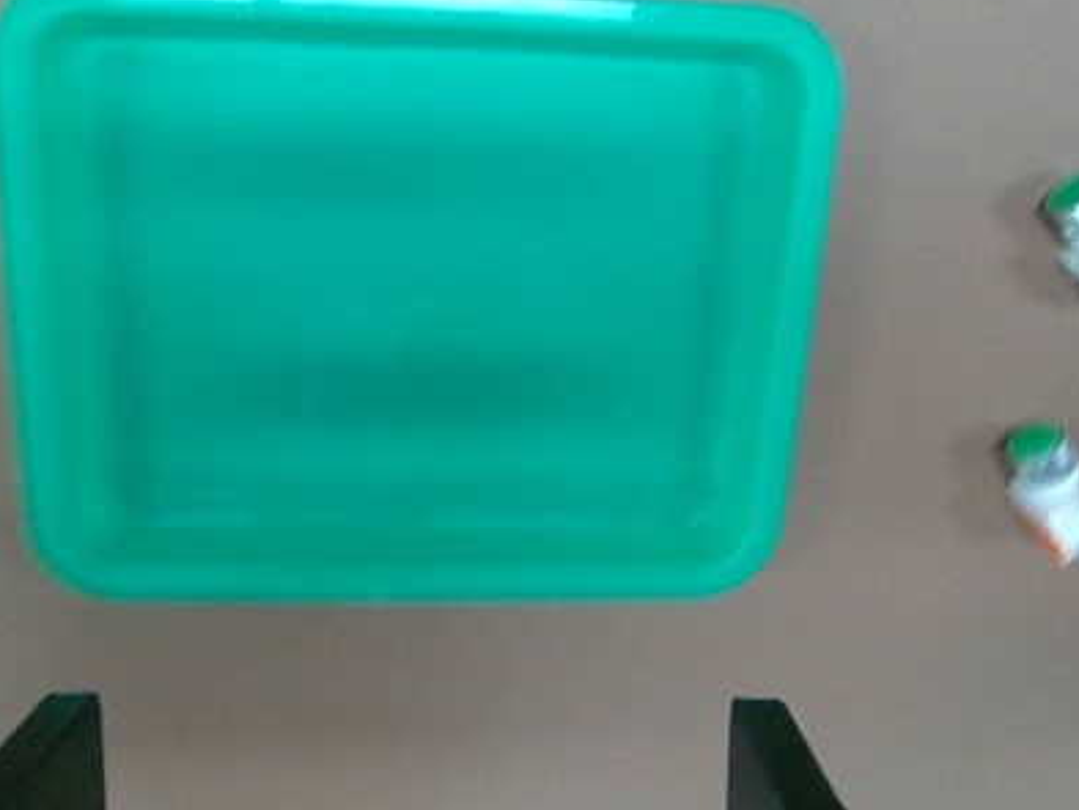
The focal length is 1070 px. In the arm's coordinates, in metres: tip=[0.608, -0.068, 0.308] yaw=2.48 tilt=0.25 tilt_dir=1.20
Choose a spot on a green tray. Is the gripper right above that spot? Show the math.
Green tray: at (413, 286)
Going straight down, the gripper lands at: (406, 233)
Error right in the image: about 0.001 m
Error up in the image: about -0.024 m
Image right, in the arm's axes = (cos(yaw), sin(yaw)) = (cos(2.48), sin(2.48)) = (-0.789, 0.614)
Image up, in the arm's axes = (-sin(yaw), cos(yaw)) = (-0.614, -0.789)
Move = error right * image right + error up * image up = 0.001 * (-0.789, 0.614) + (-0.024) * (-0.614, -0.789) = (0.014, 0.020) m
Target = tip + move = (0.608, -0.068) + (0.014, 0.020) = (0.622, -0.048) m
Distance to move = sqrt(0.014^2 + 0.020^2) = 0.024 m
Lined up (within 0.02 m)? 0.024 >= 0.02, so no
